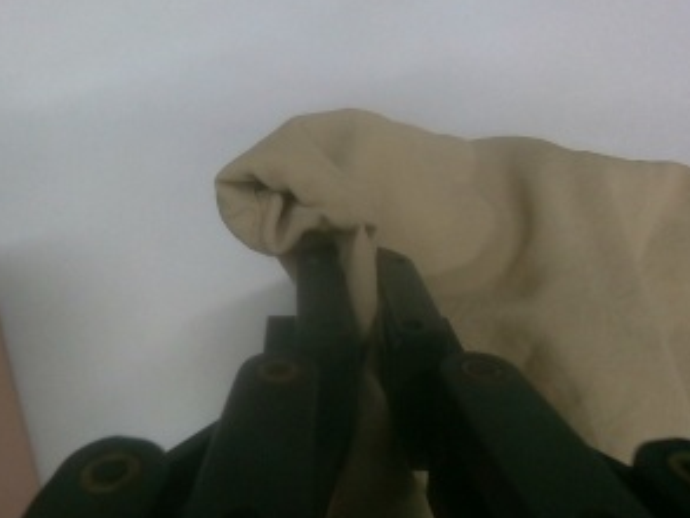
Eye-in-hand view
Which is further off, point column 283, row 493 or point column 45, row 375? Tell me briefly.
Point column 45, row 375 sits farther back.
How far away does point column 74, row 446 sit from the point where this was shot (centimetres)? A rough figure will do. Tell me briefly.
Roughly 21cm.
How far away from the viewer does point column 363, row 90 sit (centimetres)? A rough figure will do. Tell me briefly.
Its depth is about 27cm.
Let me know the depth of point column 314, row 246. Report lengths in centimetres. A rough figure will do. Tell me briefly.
It's roughly 12cm from the lens.
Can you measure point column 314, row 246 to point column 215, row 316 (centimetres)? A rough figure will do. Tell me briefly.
It's about 13cm.
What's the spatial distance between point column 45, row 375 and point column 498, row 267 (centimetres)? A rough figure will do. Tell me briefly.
Roughly 19cm.
